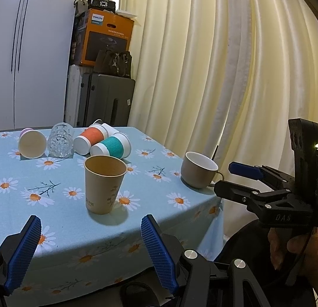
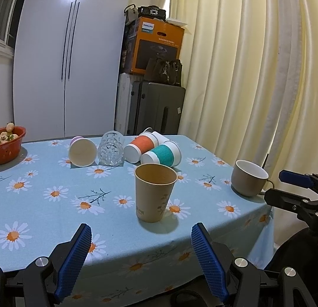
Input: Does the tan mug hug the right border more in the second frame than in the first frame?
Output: yes
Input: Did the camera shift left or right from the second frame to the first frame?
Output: right
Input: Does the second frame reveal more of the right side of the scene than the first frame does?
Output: no
